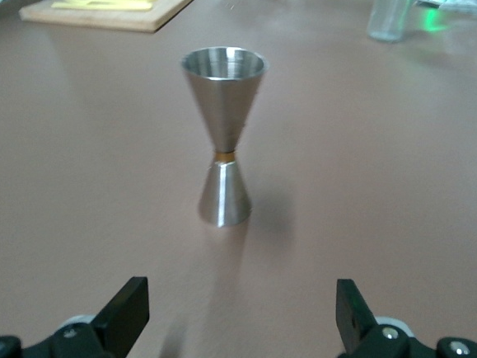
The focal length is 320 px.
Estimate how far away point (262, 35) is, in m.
0.612
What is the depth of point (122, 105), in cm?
36.0
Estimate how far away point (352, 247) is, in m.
0.227
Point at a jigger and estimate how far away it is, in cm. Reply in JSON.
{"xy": [231, 97], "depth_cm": 16.7}
